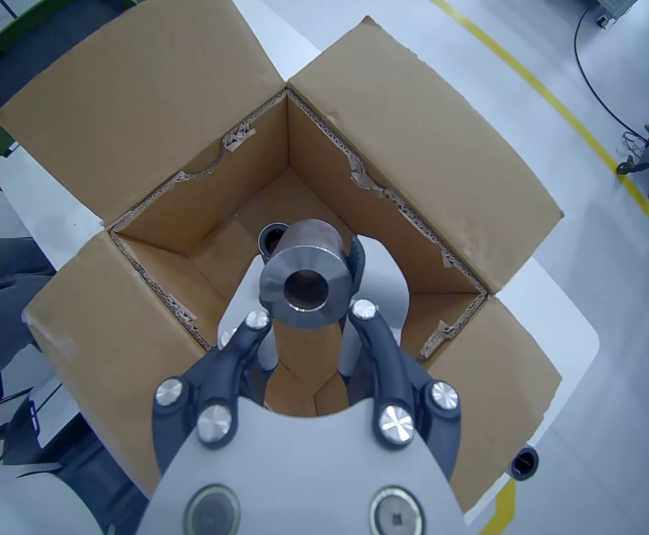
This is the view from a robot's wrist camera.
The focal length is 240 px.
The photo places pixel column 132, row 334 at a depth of 20.3 cm.
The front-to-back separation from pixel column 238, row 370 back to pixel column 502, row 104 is 116.6 cm.
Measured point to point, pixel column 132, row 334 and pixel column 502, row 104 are 184.0 cm apart.
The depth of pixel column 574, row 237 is 116.1 cm.
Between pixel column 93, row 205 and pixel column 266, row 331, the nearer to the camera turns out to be pixel column 266, row 331.
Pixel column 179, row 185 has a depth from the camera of 23.7 cm.
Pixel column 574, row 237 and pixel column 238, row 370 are 178.0 cm apart.
